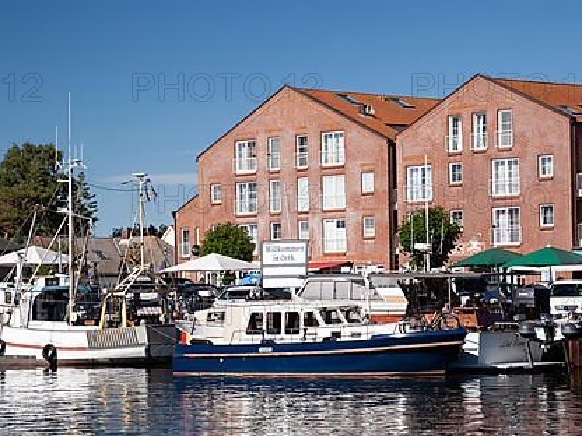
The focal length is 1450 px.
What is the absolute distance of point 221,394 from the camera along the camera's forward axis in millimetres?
45712

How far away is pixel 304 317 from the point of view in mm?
49409

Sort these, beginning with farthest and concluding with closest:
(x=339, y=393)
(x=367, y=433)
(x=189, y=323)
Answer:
1. (x=189, y=323)
2. (x=339, y=393)
3. (x=367, y=433)

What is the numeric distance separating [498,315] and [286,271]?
8.88 metres

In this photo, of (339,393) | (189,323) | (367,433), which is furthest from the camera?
(189,323)

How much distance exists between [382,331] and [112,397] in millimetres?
9374

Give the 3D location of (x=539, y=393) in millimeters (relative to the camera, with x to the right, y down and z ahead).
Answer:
(7588, 5366, 44242)

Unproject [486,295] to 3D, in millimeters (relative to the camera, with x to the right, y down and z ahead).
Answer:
(8515, 3389, 63193)

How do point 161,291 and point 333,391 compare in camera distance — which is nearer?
point 333,391

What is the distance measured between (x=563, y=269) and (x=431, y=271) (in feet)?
70.1

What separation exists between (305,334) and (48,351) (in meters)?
13.5

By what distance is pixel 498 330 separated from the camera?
50820 mm

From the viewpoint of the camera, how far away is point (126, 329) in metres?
57.7

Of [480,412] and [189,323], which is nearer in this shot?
[480,412]

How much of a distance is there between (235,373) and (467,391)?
9025 millimetres

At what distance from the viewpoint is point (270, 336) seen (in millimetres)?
49976

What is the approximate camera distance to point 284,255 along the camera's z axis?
2253 inches

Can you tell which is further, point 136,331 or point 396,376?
point 136,331

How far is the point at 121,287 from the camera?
58.2 metres

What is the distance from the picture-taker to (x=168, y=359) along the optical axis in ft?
189

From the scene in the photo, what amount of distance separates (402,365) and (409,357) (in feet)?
1.30

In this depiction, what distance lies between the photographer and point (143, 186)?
6243 centimetres

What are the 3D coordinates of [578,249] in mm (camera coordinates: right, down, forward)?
(15830, 1736, 79864)
